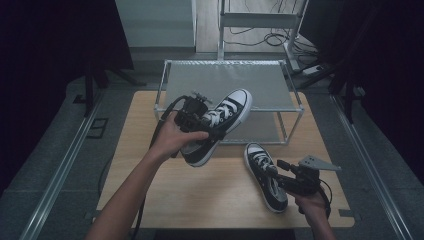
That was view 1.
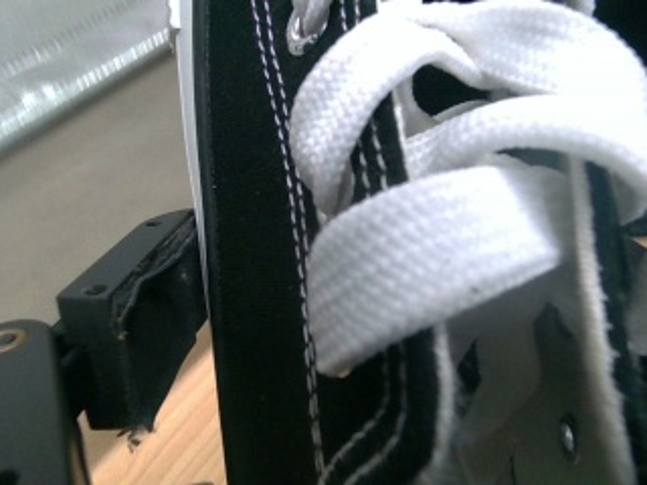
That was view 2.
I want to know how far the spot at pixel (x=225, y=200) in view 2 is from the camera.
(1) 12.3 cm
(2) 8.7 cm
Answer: (2) 8.7 cm
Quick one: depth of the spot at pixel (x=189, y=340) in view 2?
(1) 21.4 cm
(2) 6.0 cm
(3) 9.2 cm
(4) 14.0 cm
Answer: (3) 9.2 cm
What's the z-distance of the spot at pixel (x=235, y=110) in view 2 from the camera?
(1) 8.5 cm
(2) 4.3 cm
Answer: (1) 8.5 cm
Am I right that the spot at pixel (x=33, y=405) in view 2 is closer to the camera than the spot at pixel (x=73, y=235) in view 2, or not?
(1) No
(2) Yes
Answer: (2) Yes
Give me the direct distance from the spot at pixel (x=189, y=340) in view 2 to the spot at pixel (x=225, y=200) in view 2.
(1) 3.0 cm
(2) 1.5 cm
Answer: (1) 3.0 cm
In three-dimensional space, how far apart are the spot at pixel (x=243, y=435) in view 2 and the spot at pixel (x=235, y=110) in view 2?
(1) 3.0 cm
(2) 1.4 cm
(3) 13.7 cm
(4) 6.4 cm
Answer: (4) 6.4 cm
